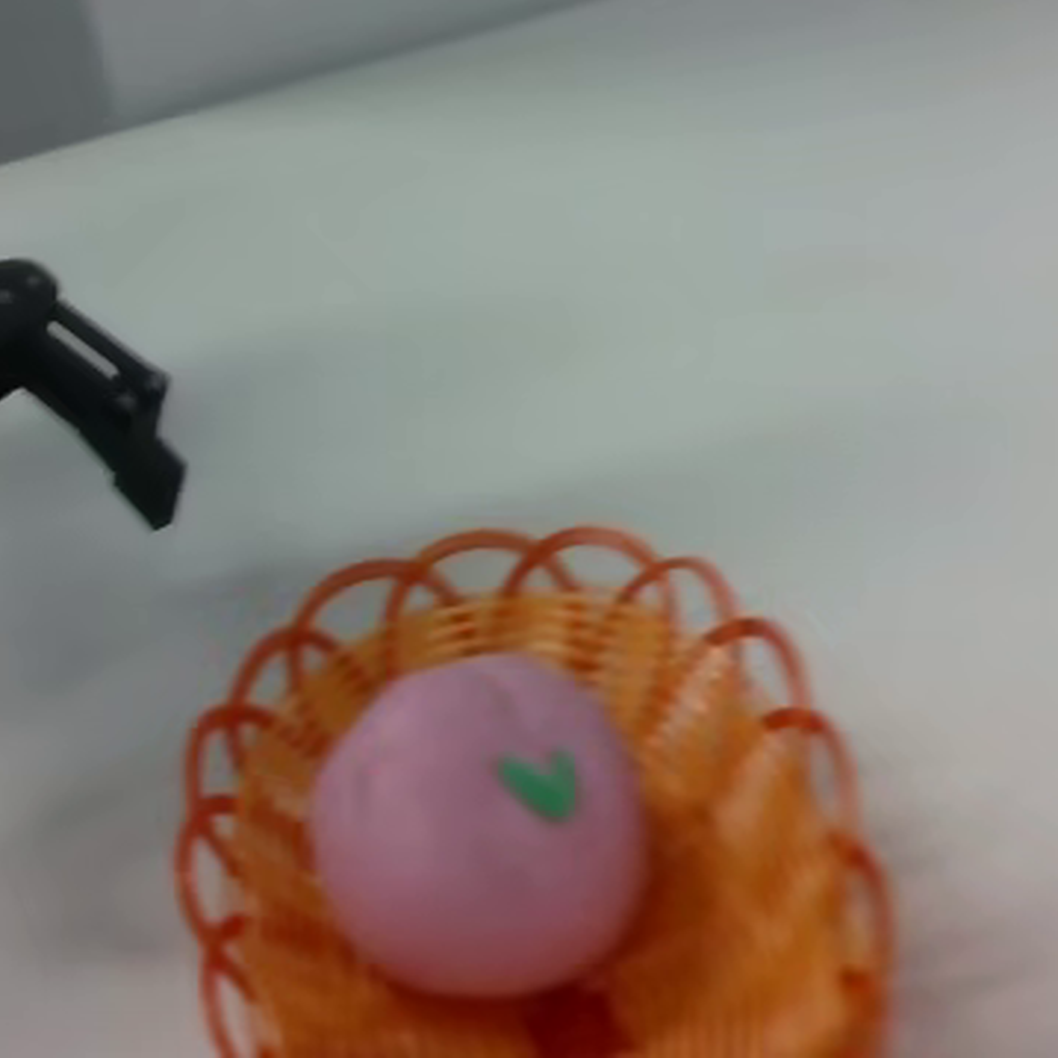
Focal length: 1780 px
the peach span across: 6.0 centimetres
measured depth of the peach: 31.2 centimetres
